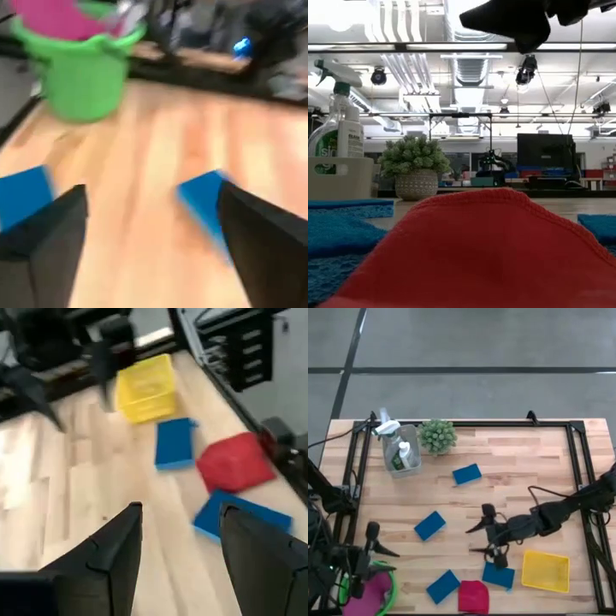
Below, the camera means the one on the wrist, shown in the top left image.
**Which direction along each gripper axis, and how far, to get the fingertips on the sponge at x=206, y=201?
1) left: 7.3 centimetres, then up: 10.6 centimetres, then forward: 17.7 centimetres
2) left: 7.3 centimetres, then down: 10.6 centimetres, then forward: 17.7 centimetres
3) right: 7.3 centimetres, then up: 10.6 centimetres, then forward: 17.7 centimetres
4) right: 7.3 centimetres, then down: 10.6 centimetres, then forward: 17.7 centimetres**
4) right: 7.3 centimetres, then down: 10.6 centimetres, then forward: 17.7 centimetres

